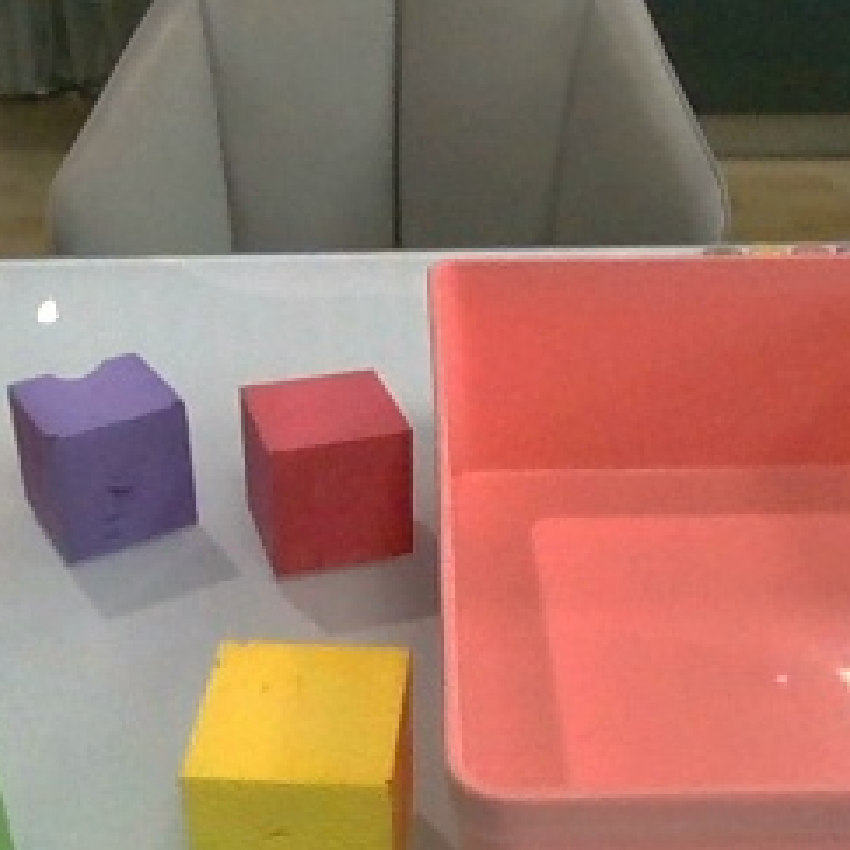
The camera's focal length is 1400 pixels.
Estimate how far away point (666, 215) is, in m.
0.997
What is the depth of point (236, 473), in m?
0.655
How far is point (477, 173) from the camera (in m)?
1.078
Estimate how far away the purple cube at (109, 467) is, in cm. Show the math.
Real size ≈ 7.3 cm
Edge pixels: (86, 376), (128, 542)
Size in pixels = √((128 − 86)² + (542 − 376)²) = 171 px
Distance = focal length × real size ÷ size in pixels = 1400 × 7.3 ÷ 171 = 59.8 cm
